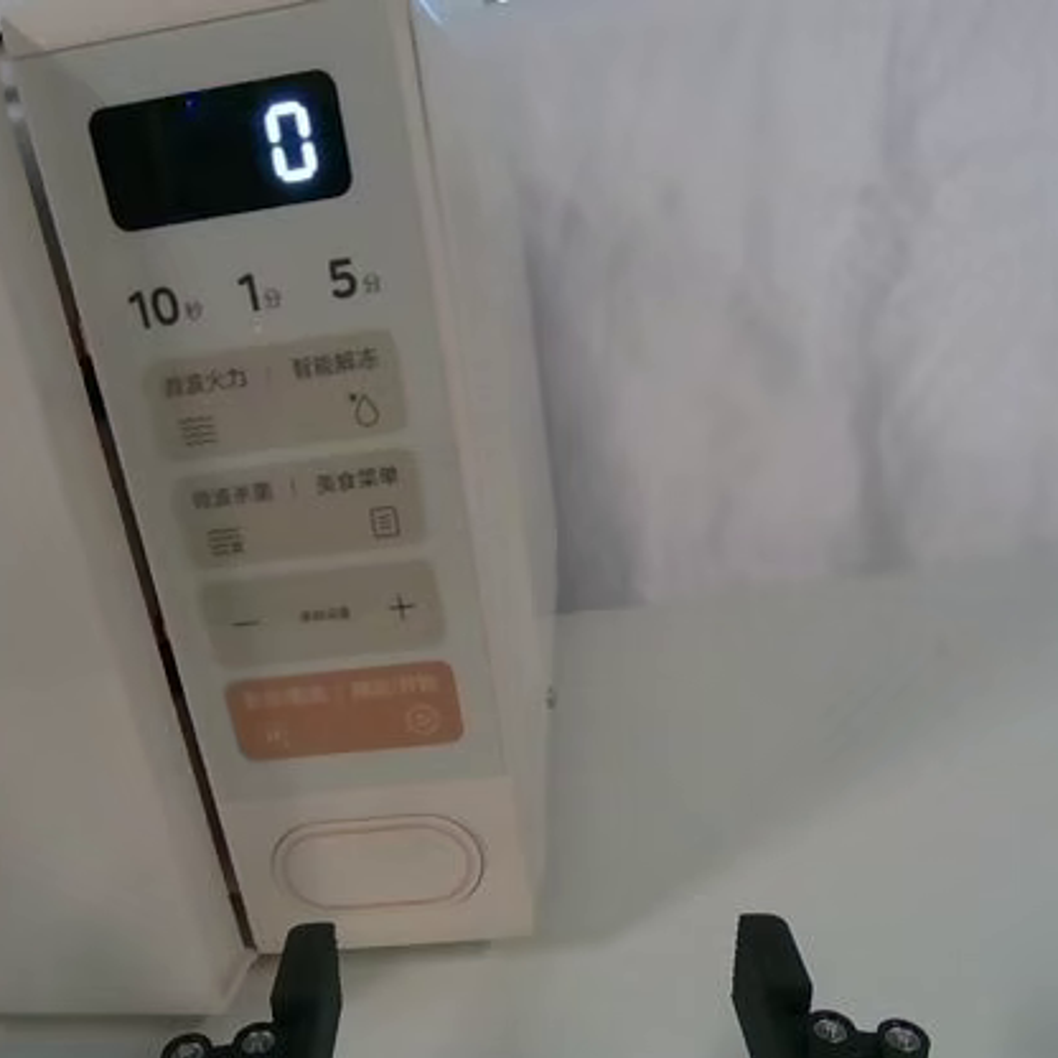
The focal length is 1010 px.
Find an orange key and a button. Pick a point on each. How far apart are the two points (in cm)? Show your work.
Orange key: at (339, 713), depth ≈ 25.0 cm
Button: at (382, 865), depth ≈ 26.7 cm
Offset in the image plane ≈ 4.3 cm
Depth offset = 26.7 - 25.0 = 1.7 cm
Distance = √(offset in the image plane² + depth offset²) = √(4.3² + 1.7²) = 4.6 cm
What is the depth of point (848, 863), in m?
0.307
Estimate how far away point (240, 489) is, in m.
0.230
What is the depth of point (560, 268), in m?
0.540
